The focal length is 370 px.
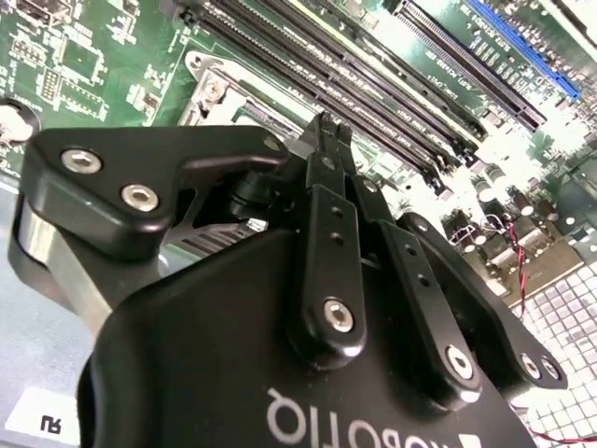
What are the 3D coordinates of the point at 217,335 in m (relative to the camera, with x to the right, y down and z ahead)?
(-0.013, 0.019, 0.063)

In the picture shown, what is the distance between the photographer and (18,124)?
0.597 ft

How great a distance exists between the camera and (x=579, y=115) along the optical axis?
0.17 metres

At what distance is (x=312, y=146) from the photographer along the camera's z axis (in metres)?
0.15

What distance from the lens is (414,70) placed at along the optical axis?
0.17 metres

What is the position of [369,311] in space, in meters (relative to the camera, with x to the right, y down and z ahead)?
(0.017, 0.021, 0.087)

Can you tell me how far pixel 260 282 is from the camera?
7.8 cm

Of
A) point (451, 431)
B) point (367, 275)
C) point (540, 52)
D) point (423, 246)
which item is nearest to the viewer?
point (451, 431)

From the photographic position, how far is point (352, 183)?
0.426 feet

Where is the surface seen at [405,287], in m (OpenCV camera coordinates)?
(0.026, 0.016, 0.089)

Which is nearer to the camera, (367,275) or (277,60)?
(367,275)

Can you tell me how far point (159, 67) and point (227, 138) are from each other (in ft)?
0.28

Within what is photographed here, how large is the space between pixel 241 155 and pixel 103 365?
0.218 ft

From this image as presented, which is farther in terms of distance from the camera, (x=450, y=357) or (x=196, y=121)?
(x=196, y=121)

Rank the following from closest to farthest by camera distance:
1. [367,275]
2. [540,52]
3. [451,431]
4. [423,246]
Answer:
[451,431] < [367,275] < [423,246] < [540,52]

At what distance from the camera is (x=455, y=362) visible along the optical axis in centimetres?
7.4

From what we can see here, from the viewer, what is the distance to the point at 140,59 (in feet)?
0.55

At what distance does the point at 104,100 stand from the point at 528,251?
0.792 feet

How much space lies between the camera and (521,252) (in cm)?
19.1

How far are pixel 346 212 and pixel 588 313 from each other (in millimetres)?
155

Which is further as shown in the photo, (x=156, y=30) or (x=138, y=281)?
(x=156, y=30)

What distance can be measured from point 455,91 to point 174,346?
0.546 ft

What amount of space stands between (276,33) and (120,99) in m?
0.08
